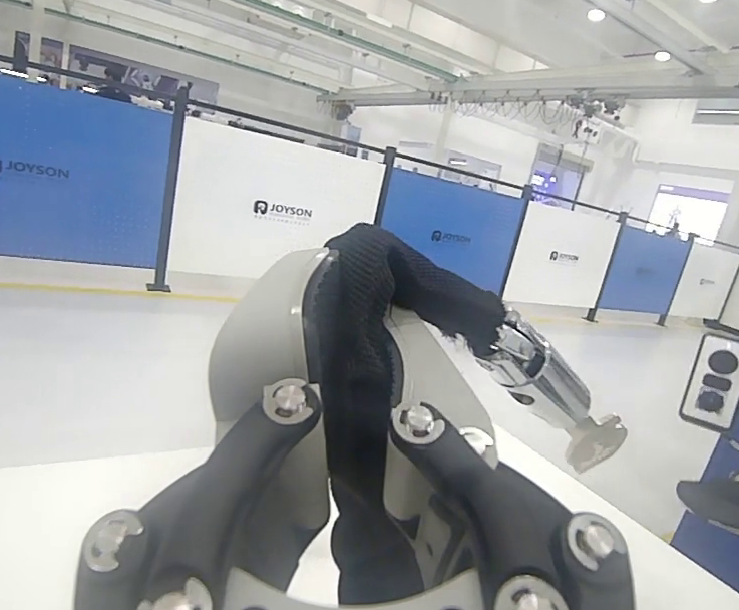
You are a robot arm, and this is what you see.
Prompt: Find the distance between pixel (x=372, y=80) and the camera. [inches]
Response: 242.6

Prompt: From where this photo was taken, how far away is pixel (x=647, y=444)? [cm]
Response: 251.9

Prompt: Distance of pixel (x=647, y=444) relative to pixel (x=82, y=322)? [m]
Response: 2.951

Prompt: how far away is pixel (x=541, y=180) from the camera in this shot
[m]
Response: 6.272

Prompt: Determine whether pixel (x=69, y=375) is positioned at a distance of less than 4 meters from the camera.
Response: yep

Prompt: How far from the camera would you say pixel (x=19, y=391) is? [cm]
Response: 164.2

